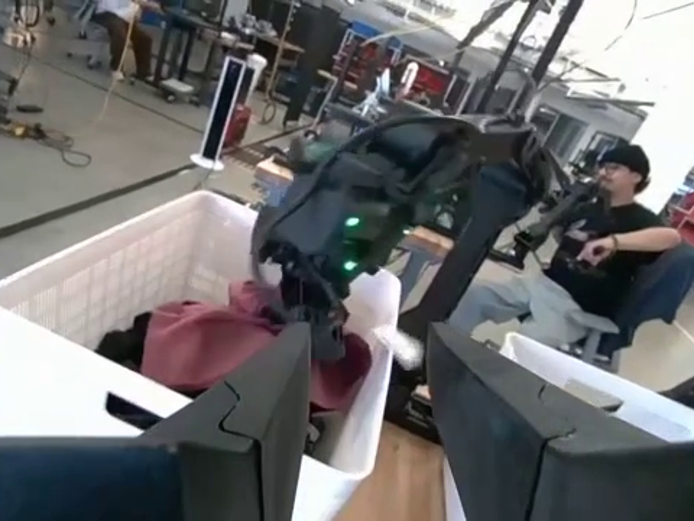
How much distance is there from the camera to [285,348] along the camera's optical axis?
0.292 ft

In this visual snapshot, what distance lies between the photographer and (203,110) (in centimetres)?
545.9

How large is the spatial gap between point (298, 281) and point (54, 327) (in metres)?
0.22

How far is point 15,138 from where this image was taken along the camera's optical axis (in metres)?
3.08

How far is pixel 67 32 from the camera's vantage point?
4965mm

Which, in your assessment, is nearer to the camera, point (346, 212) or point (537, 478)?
point (537, 478)

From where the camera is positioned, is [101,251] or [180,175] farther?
[180,175]

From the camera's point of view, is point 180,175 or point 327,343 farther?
point 180,175

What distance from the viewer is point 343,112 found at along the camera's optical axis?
3.01 m

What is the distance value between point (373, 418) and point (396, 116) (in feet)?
0.79

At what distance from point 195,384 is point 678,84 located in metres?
5.09

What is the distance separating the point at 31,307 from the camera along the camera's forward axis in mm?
362

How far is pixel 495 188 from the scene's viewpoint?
603 millimetres

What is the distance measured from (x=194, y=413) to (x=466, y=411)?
0.155ft

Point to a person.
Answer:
(596, 238)

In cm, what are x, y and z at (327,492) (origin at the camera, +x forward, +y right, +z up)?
(30.7, -1.3, -15.4)

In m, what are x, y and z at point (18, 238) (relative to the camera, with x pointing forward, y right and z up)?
(2.156, -1.565, 0.107)

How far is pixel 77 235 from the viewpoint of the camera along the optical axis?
2.38 m
